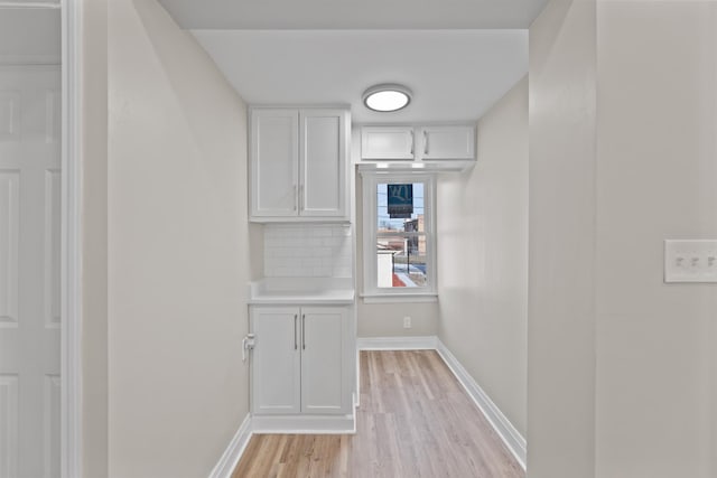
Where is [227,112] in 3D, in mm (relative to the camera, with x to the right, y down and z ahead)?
(-826, -801, 2543)

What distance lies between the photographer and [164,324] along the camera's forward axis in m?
1.65

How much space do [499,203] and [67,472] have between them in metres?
2.77

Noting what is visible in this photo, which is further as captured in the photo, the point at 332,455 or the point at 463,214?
the point at 463,214

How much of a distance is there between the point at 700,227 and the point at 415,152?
234 centimetres

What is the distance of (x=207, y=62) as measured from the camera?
2.18 m

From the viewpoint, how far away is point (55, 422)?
1.38m

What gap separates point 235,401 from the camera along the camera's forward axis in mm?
2615

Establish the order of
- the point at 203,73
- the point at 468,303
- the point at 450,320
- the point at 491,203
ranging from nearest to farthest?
the point at 203,73, the point at 491,203, the point at 468,303, the point at 450,320

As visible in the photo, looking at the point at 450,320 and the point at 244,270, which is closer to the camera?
the point at 244,270

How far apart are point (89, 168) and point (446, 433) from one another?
272 centimetres

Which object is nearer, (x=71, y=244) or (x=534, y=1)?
(x=71, y=244)

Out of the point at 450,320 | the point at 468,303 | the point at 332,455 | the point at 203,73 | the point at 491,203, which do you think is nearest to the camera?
the point at 203,73

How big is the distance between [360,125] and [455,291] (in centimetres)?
199

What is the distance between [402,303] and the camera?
5004 millimetres

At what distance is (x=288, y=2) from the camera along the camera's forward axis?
59.6 inches

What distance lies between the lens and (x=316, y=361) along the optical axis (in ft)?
9.58

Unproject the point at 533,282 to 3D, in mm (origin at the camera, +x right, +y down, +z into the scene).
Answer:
(748, 186, 1715)

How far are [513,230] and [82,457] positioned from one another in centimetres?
248

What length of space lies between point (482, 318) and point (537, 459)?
1.69 metres

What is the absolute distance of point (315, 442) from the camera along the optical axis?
2773 millimetres

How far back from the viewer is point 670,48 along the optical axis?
4.16 feet

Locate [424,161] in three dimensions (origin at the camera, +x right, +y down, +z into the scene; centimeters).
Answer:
(56, -66, 344)
